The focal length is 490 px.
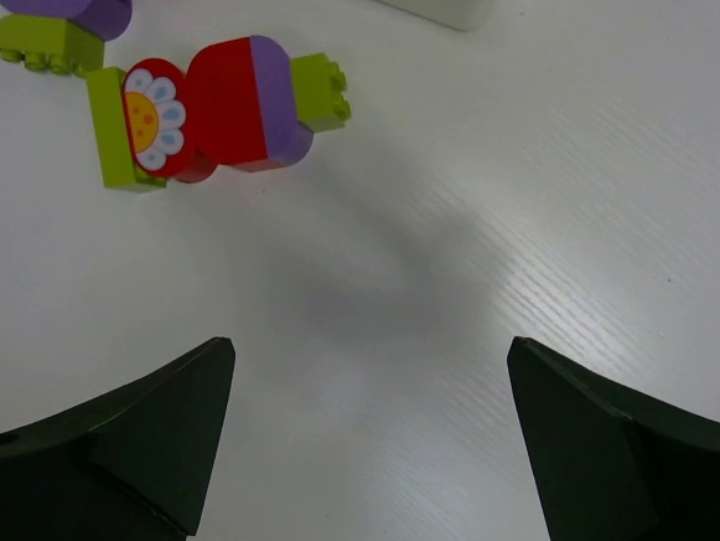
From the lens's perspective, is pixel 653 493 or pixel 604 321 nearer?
pixel 653 493

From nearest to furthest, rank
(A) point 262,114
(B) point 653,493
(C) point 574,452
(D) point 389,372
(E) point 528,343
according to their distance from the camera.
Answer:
(B) point 653,493 < (C) point 574,452 < (E) point 528,343 < (A) point 262,114 < (D) point 389,372

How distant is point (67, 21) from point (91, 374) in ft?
0.681

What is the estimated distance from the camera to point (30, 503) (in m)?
0.063

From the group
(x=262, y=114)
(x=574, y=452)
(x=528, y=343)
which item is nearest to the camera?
(x=574, y=452)

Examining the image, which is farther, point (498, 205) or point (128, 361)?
point (128, 361)

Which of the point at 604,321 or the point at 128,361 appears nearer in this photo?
the point at 604,321

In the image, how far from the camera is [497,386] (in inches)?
10.73

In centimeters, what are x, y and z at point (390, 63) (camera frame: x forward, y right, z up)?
(27.2, 1.7, 11.5)

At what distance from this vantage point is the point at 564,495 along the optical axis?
4.14 inches

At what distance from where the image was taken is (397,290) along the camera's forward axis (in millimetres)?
279

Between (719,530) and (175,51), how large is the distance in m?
0.325

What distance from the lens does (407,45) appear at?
0.270 meters

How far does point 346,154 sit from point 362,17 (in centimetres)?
7.5

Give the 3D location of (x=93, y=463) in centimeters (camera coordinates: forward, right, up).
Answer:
(7.7, -4.2, -3.0)

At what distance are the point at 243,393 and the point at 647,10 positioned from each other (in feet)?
1.014

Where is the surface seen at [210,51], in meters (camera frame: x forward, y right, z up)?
(0.258, -0.078, 0.114)

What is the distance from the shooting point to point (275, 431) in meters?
0.297

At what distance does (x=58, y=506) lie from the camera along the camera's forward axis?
2.72 inches

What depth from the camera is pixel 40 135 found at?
0.312 meters

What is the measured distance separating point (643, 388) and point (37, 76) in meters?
0.404

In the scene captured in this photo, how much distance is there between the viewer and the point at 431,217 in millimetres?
273

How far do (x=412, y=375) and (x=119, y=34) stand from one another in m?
0.268
